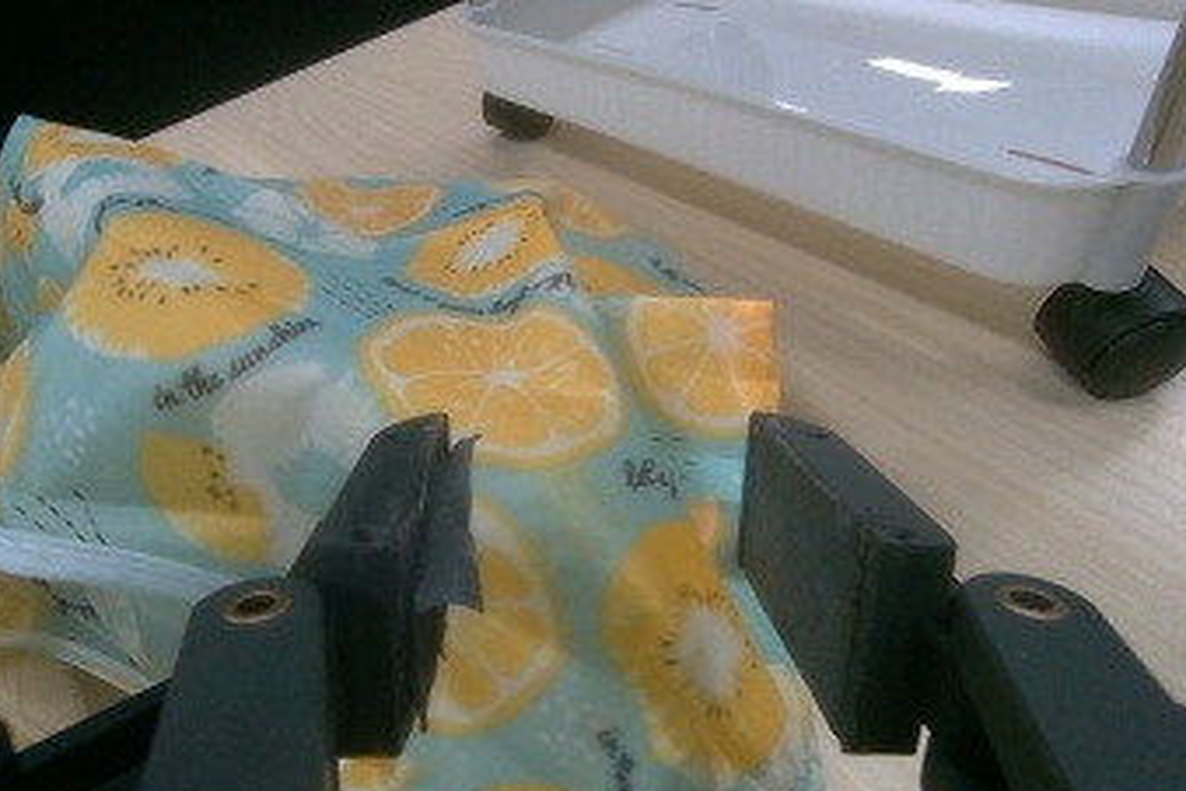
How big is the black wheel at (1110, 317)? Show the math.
Actual size ≈ 3.8 cm
Opposite edges: (1077, 284), (1168, 376)
Apparent size = √((1168 - 1077)² + (376 - 284)²) = 129 px
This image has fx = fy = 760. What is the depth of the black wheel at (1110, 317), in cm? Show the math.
Distance = focal length × actual size / apparent size = 760 × 3.8 / 129 = 22.4 cm
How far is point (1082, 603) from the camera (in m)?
0.066
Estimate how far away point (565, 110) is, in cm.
36.8
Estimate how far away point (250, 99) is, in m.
0.559
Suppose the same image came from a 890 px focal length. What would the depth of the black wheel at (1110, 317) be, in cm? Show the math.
Distance = focal length × actual size / apparent size = 890 × 3.8 / 129 = 26.2 cm
